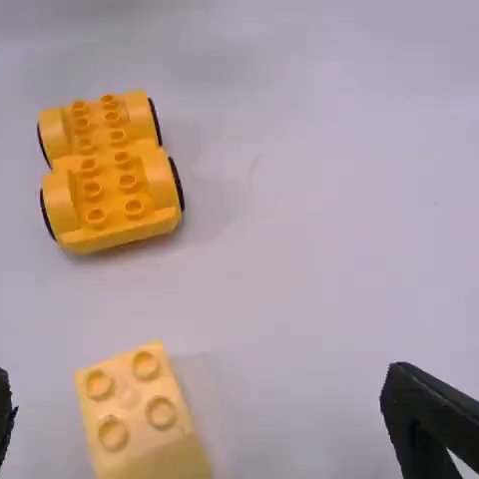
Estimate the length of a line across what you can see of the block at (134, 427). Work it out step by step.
Physical size ≈ 3.1 cm
Opposite edges: (88, 444), (187, 408)
Size in the image = sqrt((187 - 88)^2 + (444 - 408)^2) = 105 px
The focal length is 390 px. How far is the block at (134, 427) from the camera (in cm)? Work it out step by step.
Depth = focal length * physical size / size in the image = 390 * 3.1 / 105 = 11.5 cm
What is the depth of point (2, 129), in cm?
23.9
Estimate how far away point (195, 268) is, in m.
0.174
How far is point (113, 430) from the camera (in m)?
0.118
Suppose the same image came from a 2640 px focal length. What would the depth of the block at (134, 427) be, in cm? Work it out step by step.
Depth = focal length * physical size / size in the image = 2640 * 3.1 / 105 = 77.9 cm
